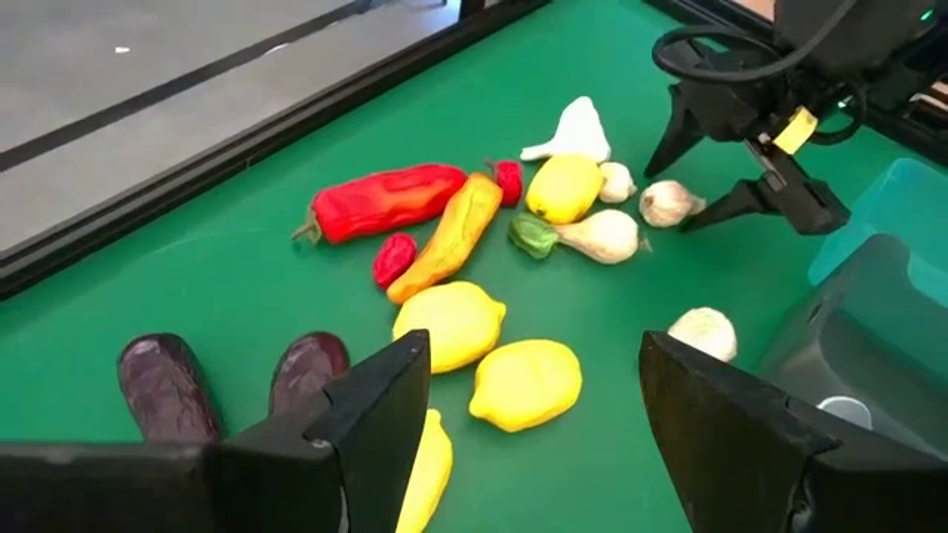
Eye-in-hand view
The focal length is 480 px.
Determine whether the red pepper at pixel (390, 200) is wider than 0.021 meters.
Yes.
Length of the red pepper at pixel (390, 200) (longest side) (metres)? Digits only.
0.116
What would you say the width of the lemon at pixel (528, 379) is (metres)? Digits only.
0.065
Could you tell me the width of the garlic bulb at pixel (667, 205) (metres)? Digits only.
0.041
